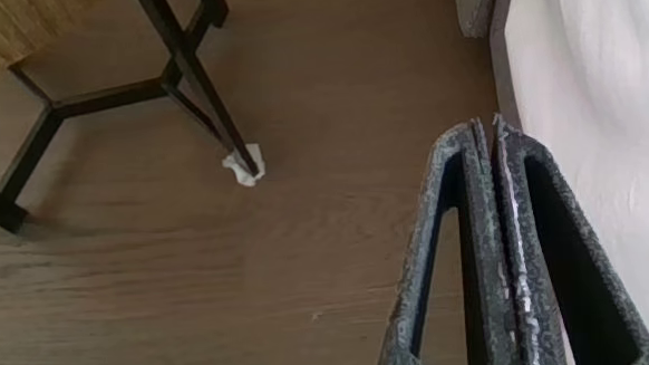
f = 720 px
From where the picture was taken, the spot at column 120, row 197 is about 872 millimetres away.
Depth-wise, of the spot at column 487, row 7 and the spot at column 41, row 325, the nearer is the spot at column 487, row 7.
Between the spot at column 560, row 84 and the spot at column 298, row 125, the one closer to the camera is the spot at column 560, row 84.
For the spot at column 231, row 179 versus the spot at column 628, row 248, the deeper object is the spot at column 231, row 179.
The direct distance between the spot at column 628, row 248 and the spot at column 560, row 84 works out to 125 millimetres.
